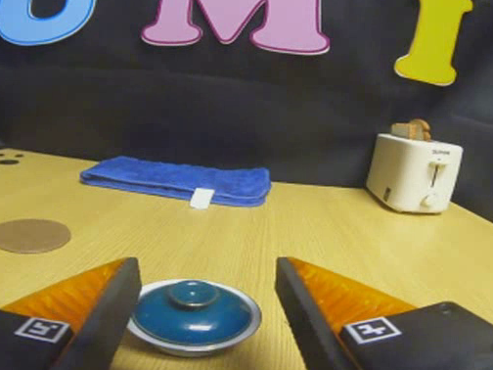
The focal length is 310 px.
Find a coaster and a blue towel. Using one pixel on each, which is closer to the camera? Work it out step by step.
Coaster: at (32, 234), depth ≈ 31.5 cm
Blue towel: at (123, 172), depth ≈ 61.1 cm
Depths: 31.5 < 61.1
Closer to the camera: coaster
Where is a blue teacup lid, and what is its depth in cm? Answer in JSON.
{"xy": [193, 314], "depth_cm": 15.9}
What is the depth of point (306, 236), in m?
0.41
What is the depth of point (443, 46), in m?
0.51
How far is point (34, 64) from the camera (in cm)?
62.8
